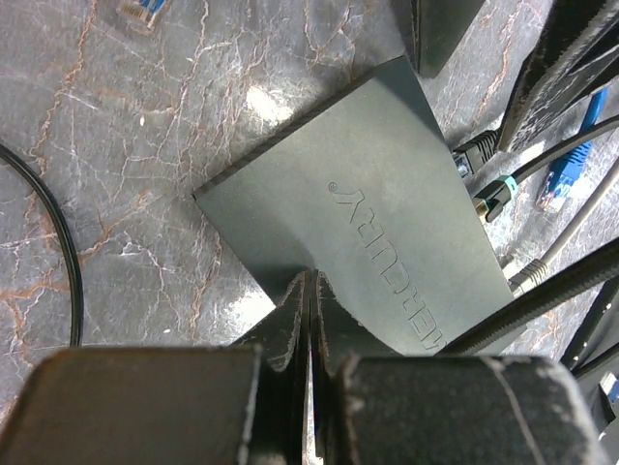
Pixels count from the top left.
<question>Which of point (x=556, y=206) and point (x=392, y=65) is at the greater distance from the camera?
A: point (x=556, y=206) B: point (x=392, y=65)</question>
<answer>A</answer>
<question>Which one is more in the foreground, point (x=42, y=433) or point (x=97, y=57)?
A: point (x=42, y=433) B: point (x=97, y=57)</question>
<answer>A</answer>
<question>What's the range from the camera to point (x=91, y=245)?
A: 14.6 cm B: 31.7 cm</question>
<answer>A</answer>
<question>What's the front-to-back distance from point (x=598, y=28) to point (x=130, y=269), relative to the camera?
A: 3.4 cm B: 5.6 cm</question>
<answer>B</answer>
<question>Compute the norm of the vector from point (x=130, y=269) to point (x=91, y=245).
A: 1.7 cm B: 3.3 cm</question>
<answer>A</answer>
